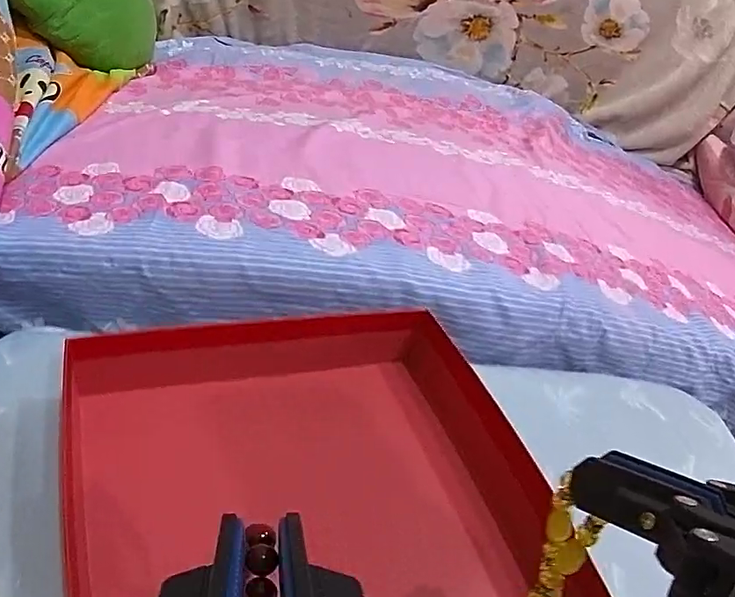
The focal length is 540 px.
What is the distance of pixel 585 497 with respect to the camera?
0.166 meters

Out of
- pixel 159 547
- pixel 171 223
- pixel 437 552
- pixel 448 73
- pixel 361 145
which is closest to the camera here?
pixel 159 547

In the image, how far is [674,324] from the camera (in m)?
0.518

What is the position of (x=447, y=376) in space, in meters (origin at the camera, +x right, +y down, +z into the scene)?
(0.053, 0.050, 0.355)

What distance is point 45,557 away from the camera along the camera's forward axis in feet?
0.689

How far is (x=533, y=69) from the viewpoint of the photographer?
111.2cm

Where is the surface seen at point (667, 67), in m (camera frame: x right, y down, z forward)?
(0.714, -0.553, 1.037)

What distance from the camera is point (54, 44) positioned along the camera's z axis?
0.617 metres

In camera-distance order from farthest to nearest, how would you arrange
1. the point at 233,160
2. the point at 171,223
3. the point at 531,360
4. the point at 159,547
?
the point at 233,160, the point at 531,360, the point at 171,223, the point at 159,547

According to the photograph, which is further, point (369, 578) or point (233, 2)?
point (233, 2)

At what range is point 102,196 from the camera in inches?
16.91

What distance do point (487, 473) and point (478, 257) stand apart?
0.758 ft

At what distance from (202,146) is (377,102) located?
1.281 ft

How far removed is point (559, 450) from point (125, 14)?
80.9 cm

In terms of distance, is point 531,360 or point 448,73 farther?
point 448,73

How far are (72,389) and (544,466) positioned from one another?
31.0 centimetres

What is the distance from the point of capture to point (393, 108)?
0.843 meters

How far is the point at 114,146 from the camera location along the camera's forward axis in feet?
1.712

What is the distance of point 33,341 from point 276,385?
179 mm

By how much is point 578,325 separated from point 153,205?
1.265 ft

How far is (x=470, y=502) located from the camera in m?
0.308

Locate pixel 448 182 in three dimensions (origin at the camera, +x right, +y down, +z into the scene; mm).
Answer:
(99, -138, 630)

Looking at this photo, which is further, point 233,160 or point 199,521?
point 233,160
